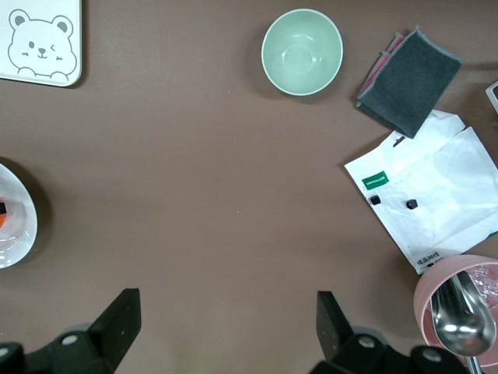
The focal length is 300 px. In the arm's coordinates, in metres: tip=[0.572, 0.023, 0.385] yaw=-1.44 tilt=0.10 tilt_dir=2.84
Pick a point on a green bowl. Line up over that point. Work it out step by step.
Green bowl: at (301, 51)
Going straight down, the gripper lands at: (252, 176)
Error right in the image: about 0.082 m
Error up in the image: about 0.206 m
Image right, in the arm's axes = (cos(yaw), sin(yaw)) = (cos(-1.44), sin(-1.44)) = (0.130, -0.991)
Image up, in the arm's axes = (-sin(yaw), cos(yaw)) = (0.991, 0.130)
Move = error right * image right + error up * image up = 0.082 * (0.130, -0.991) + 0.206 * (0.991, 0.130) = (0.215, -0.054) m
Goal = tip + move = (0.572, 0.023) + (0.215, -0.054) = (0.787, -0.031) m
Distance to move = sqrt(0.215^2 + (-0.054)^2) = 0.222 m
Lined up to begin with (within 0.02 m)? 0.222 >= 0.02, so no
